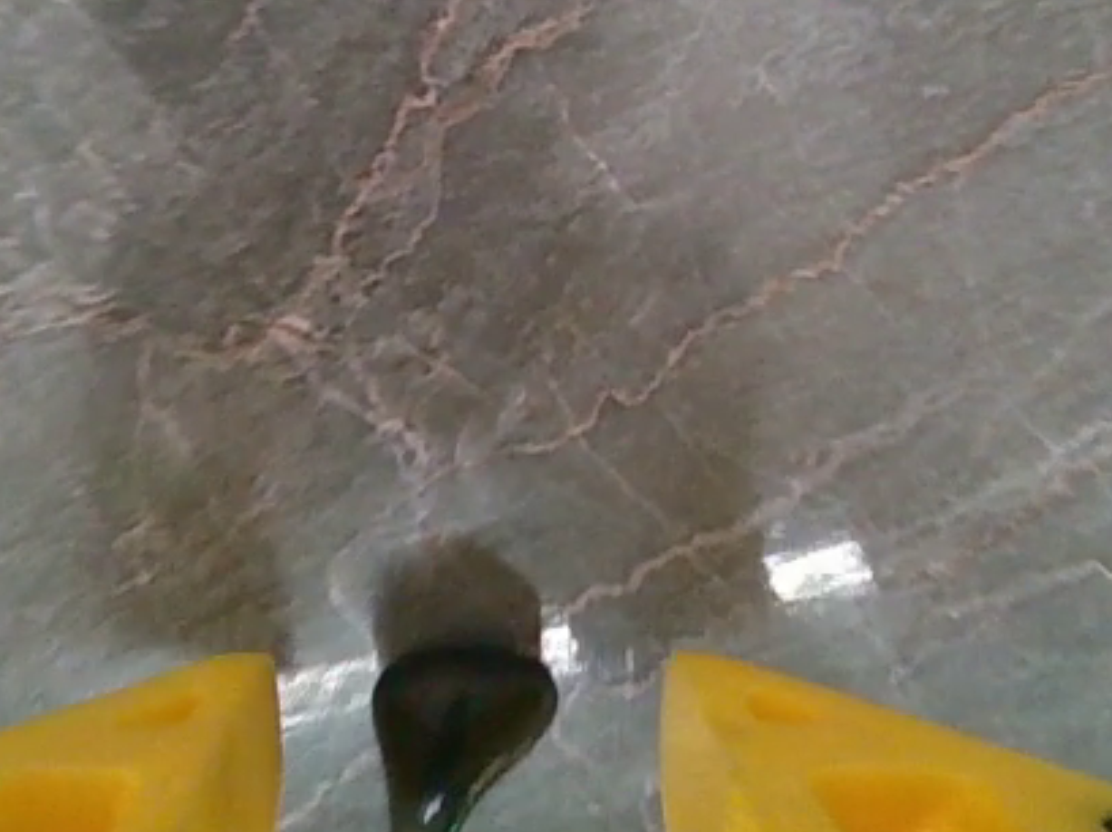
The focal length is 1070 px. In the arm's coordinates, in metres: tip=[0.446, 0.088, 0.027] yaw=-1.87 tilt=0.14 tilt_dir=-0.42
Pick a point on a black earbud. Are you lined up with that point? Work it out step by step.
Black earbud: pixel (455, 727)
Where the gripper would land: (474, 703)
Error right in the picture ≈ -0.002 m
Error up in the picture ≈ 0.000 m
Picture right, in the arm's axes = (cos(yaw), sin(yaw)) = (cos(-1.87), sin(-1.87)) = (-0.295, -0.956)
Picture up, in the arm's axes = (-sin(yaw), cos(yaw)) = (0.956, -0.295)
Move = error right × picture right + error up × picture up = -0.002 × (-0.295, -0.956) + 0.000 × (0.956, -0.295) = (0.001, 0.002) m
Target = tip + move = (0.446, 0.088) + (0.001, 0.002) = (0.447, 0.090) m
Length of the move = √(0.001² + 0.002²) = 0.002 m
Lined up (within 0.02 m)? 0.002 < 0.02, so yes
